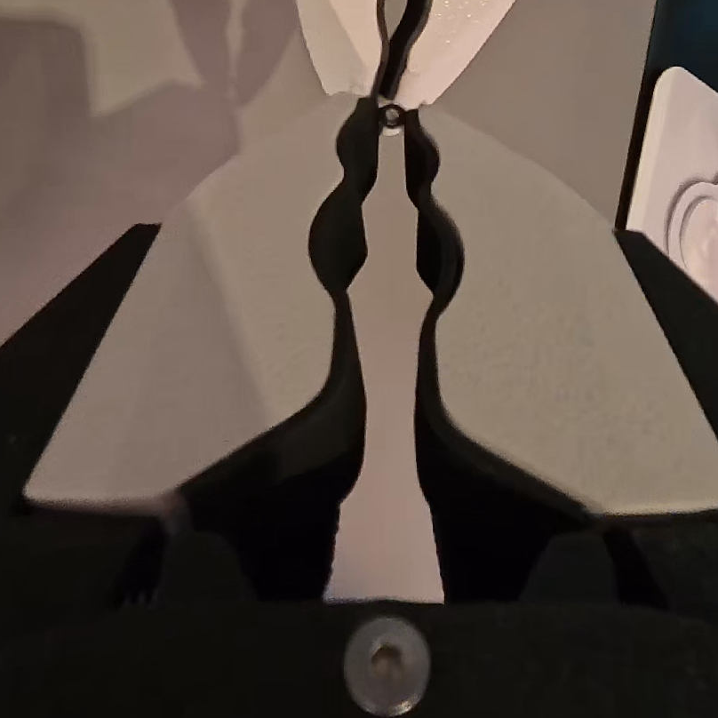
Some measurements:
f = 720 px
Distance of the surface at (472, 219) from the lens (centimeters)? Around 9.4 cm.
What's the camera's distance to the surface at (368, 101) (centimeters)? It's 11.5 cm away.
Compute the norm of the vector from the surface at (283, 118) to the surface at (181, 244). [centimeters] 25.6 cm or so.
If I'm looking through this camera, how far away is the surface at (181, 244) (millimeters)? I'd estimate 91 mm.
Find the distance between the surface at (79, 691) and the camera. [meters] I'd estimate 0.056 m.
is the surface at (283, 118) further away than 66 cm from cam nope
